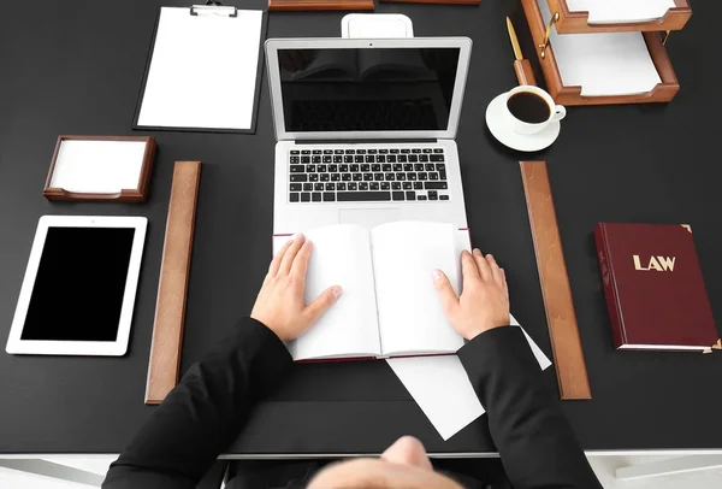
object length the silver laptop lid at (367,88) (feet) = 1.0
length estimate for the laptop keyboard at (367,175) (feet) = 0.9
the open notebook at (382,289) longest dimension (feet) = 1.1
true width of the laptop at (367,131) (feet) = 1.2
